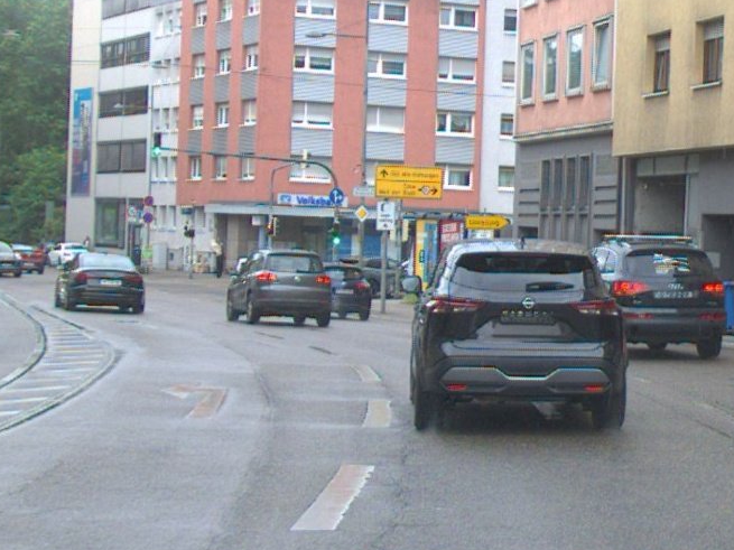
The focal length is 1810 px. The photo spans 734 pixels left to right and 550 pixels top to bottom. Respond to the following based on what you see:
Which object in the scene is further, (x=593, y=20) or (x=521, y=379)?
(x=593, y=20)

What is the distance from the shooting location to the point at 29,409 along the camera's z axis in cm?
1764

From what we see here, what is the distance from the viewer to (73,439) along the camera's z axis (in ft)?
48.6

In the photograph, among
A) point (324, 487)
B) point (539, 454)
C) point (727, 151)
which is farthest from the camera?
point (727, 151)

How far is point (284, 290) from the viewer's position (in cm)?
4021

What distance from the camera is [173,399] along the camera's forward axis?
1883cm

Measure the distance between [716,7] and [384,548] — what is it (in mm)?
30553

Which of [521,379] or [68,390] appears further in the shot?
[68,390]

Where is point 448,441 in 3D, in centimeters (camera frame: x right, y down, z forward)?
(65, 128, 1462)

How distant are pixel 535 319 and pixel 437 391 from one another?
3.18ft

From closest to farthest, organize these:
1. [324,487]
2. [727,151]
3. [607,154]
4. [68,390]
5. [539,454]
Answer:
[324,487]
[539,454]
[68,390]
[727,151]
[607,154]

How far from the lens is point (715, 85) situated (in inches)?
1508

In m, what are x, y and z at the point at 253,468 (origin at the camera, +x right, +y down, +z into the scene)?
(-0.78, 1.30, 13.00)

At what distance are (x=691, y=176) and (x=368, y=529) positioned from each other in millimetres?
32559

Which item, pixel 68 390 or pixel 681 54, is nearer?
pixel 68 390

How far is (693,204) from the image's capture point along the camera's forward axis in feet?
136

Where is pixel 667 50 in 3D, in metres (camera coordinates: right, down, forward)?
(7.03, -5.03, 42.06)

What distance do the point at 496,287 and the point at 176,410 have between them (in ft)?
13.1

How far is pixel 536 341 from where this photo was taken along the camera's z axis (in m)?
14.7

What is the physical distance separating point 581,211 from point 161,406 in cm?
3205

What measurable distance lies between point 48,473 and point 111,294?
33364 mm

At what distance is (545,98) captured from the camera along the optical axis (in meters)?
52.2

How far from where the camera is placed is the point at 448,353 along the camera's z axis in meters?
14.8
